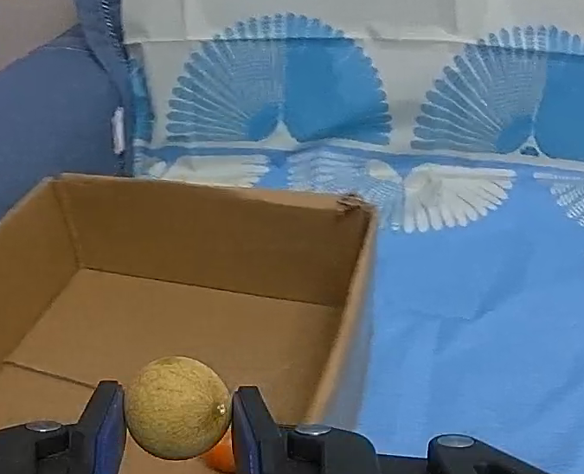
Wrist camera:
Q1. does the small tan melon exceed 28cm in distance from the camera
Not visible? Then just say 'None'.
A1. Nope.

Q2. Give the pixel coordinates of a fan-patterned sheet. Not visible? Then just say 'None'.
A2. x=490, y=33

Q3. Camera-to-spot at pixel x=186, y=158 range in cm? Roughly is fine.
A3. 81cm.

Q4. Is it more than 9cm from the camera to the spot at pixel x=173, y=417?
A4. Yep.

